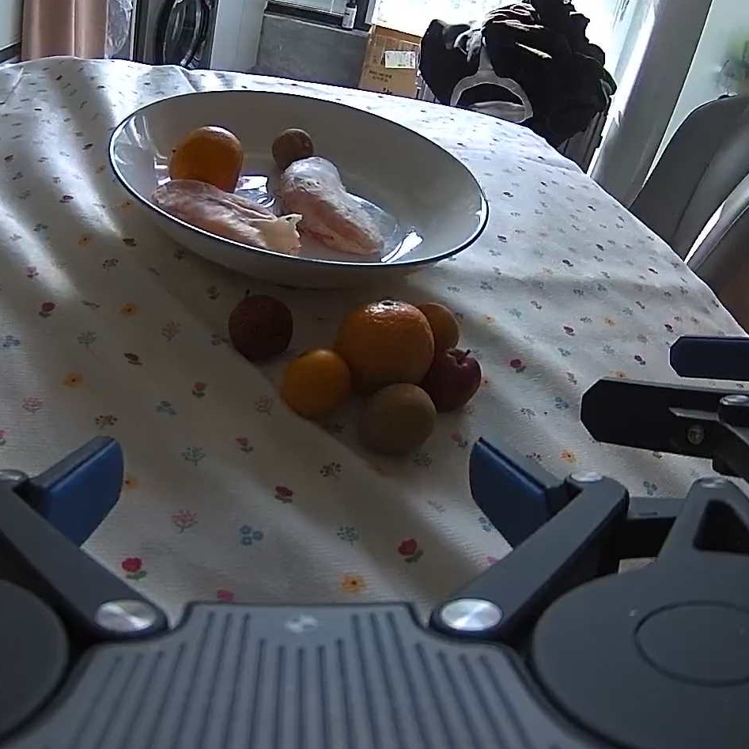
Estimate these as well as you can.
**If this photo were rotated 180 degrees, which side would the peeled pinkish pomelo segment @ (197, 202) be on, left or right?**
Right.

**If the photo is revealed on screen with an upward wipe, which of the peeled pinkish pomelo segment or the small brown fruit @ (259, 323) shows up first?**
The small brown fruit.

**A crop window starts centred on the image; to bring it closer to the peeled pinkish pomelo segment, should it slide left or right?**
Left.

